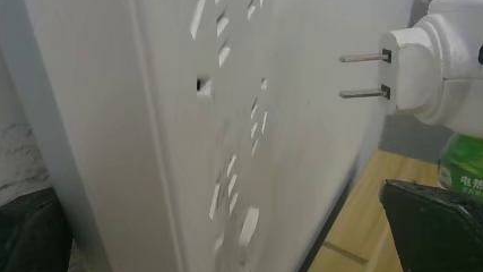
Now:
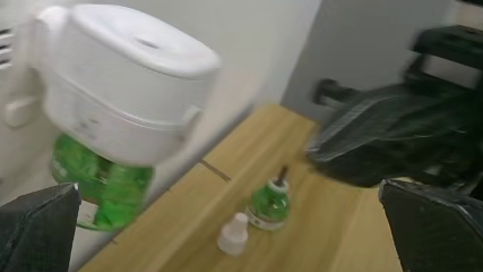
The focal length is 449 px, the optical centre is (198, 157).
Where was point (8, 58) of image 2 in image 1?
moved
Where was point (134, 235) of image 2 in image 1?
out of view
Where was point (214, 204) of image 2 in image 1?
out of view
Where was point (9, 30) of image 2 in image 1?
moved
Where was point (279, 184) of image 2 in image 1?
hidden
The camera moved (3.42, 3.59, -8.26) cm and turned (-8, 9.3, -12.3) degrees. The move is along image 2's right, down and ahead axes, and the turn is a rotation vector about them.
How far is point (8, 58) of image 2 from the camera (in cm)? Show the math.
In image 1: it moved, so can't triangulate
Depth ≈ 16.7 cm
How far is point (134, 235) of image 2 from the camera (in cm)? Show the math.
In image 1: out of view, so can't triangulate
Depth ≈ 44.1 cm
